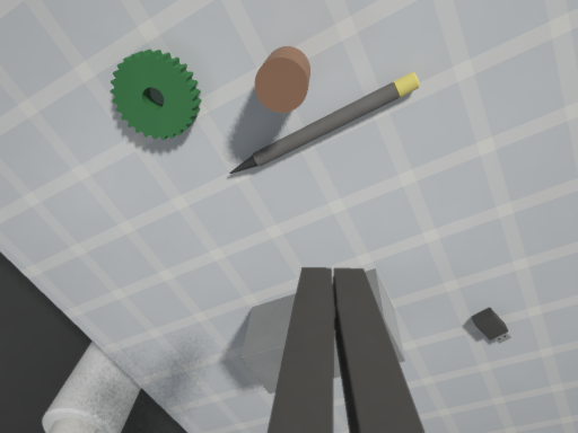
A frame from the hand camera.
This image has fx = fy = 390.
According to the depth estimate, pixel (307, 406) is 77 mm from the camera.
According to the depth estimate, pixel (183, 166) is 302 mm from the camera.
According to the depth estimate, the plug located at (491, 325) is 346 mm from the camera.
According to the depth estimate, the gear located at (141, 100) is 265 mm from the camera.
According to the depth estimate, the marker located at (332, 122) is 265 mm from the camera.
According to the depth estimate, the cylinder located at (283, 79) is 221 mm from the camera.
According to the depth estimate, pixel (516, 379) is 394 mm from the camera.
